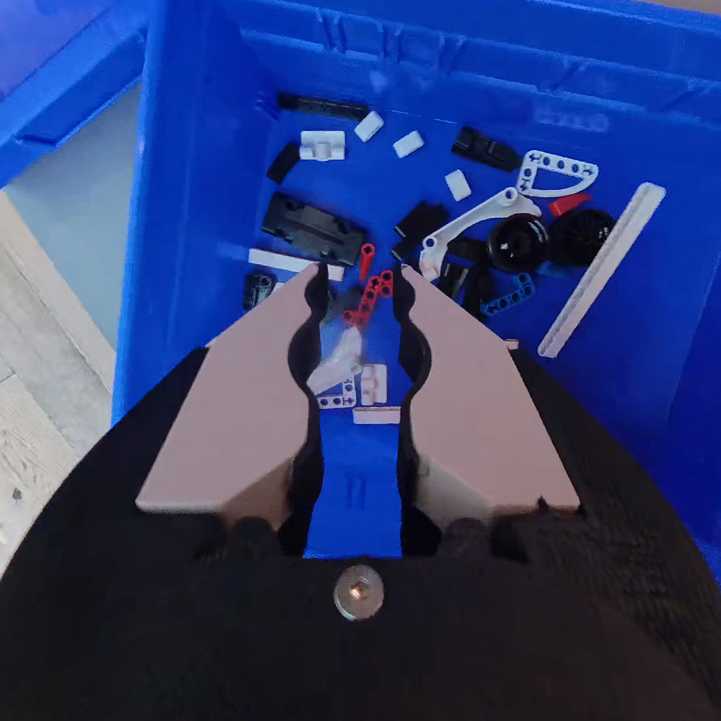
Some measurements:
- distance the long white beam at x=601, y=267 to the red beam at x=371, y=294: 124 millimetres.
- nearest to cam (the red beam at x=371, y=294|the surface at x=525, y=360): The surface at x=525, y=360.
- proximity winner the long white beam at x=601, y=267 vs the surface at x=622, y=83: The surface at x=622, y=83.
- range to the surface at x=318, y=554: 177 millimetres.
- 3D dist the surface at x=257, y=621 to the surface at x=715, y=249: 287 millimetres.
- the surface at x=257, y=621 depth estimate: 52 millimetres.
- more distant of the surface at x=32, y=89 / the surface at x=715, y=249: The surface at x=715, y=249.
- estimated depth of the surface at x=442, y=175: 220 millimetres.
